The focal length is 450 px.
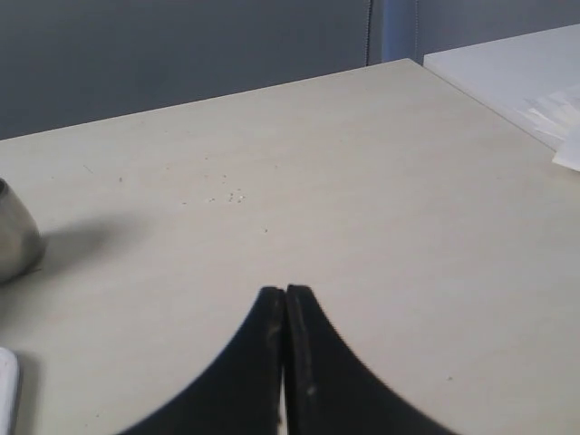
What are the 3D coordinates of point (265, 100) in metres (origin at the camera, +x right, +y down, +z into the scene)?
(-0.033, -0.142, 0.642)

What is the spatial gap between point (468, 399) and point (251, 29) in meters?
0.79

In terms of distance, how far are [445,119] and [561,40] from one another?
0.30 meters

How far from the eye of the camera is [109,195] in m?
0.49

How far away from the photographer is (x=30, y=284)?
389 millimetres

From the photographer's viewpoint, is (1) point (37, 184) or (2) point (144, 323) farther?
(1) point (37, 184)

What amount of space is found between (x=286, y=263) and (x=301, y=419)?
31.3 cm

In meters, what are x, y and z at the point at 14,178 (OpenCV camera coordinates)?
(-0.326, -0.024, 0.537)

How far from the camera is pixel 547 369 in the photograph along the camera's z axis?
279 millimetres

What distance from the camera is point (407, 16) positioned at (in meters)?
0.96

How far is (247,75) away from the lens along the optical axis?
3.058 ft

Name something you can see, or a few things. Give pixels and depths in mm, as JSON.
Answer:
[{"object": "cup", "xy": [14, 236], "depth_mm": 377}]

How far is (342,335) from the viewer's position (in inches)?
12.34

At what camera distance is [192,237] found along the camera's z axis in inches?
16.34

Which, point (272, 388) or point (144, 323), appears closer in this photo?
point (272, 388)

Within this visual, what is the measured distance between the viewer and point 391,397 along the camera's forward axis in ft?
0.23

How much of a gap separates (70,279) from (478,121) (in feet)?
1.52

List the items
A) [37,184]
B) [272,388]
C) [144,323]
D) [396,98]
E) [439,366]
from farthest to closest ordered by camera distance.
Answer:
[396,98] → [37,184] → [144,323] → [439,366] → [272,388]
